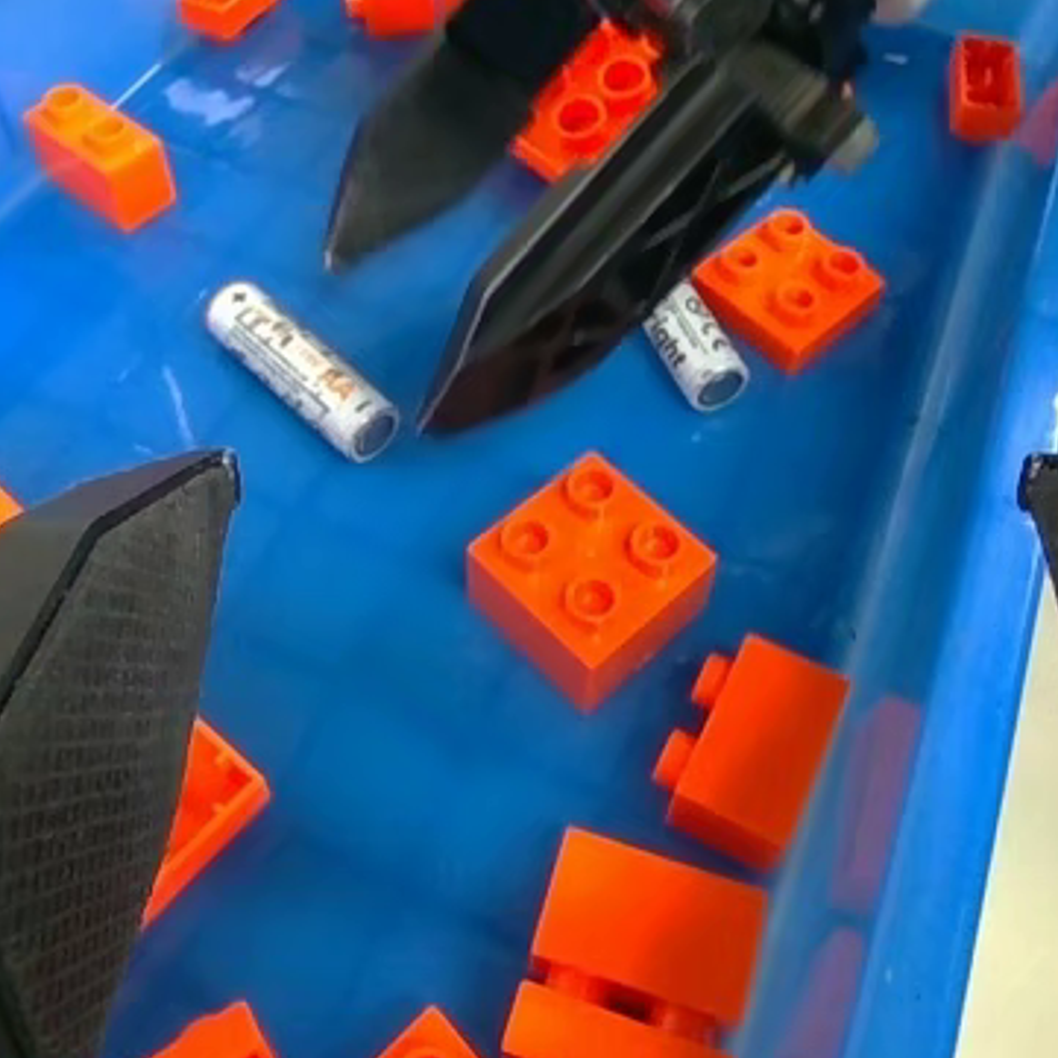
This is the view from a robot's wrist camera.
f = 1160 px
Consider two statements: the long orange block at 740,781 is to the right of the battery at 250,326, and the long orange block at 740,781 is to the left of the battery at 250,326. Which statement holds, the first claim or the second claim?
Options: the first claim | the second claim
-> the first claim
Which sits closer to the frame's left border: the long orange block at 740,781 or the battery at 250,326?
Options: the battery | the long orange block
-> the battery
